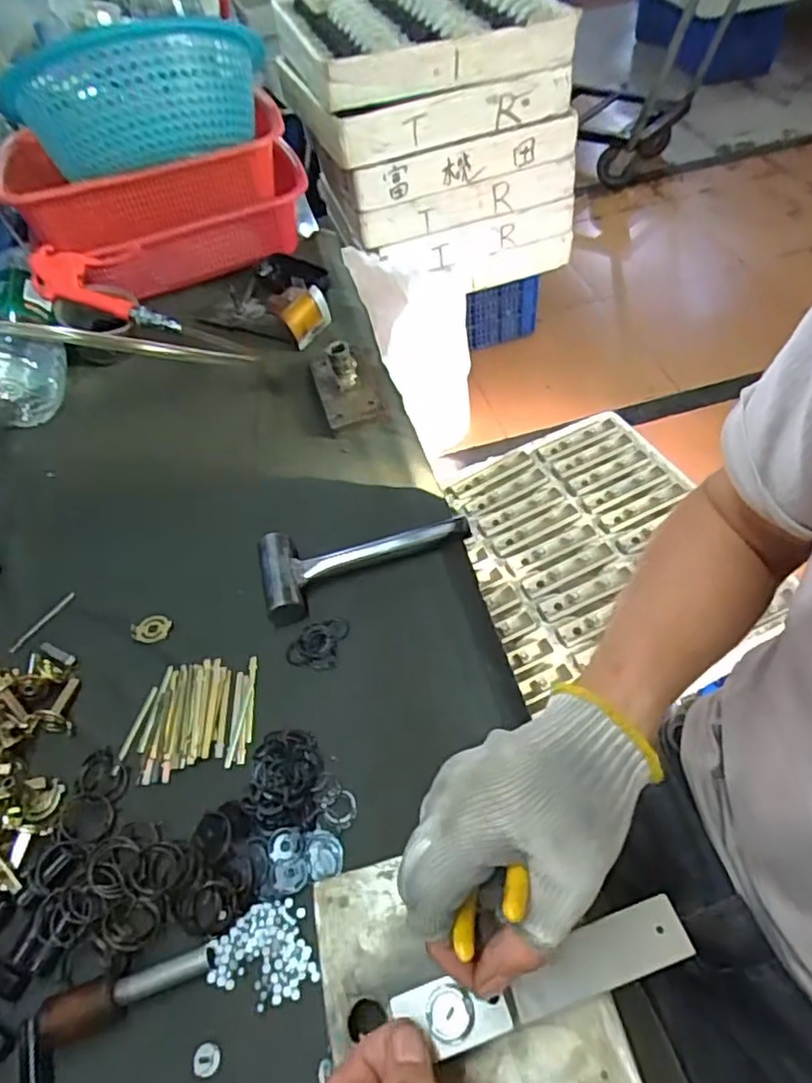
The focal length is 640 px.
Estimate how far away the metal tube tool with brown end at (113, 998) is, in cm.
36.6
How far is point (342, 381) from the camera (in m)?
0.645
